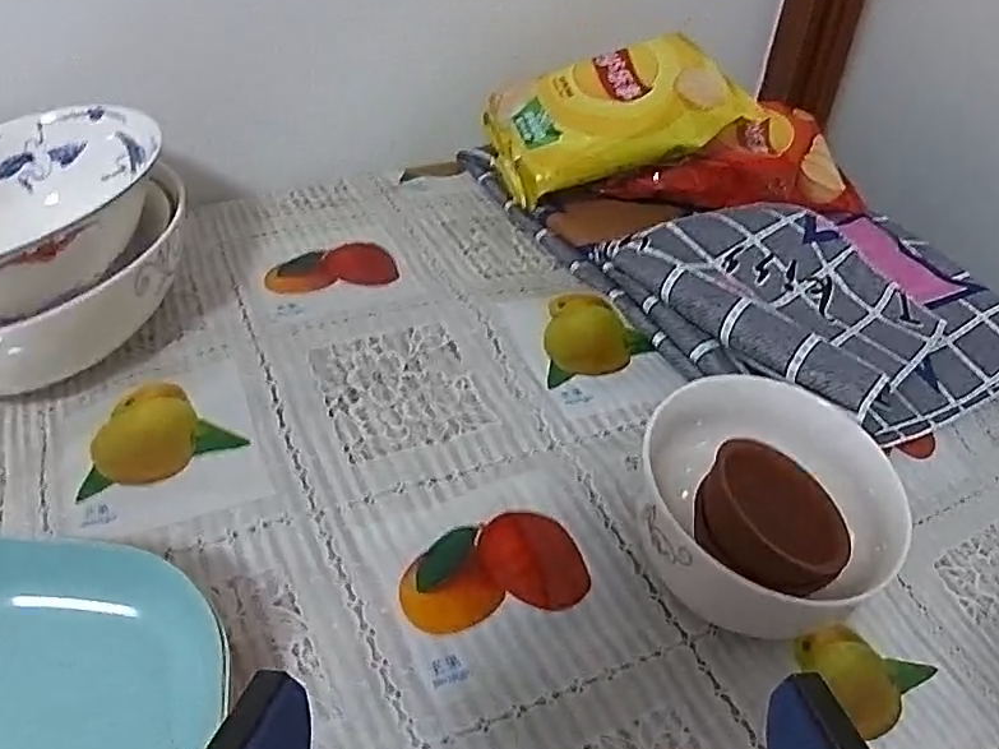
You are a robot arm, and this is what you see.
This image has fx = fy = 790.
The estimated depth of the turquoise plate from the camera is 23.9cm.
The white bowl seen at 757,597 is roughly 11.9cm across.
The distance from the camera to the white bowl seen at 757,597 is 27.3cm.
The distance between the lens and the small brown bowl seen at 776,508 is 31.3cm.
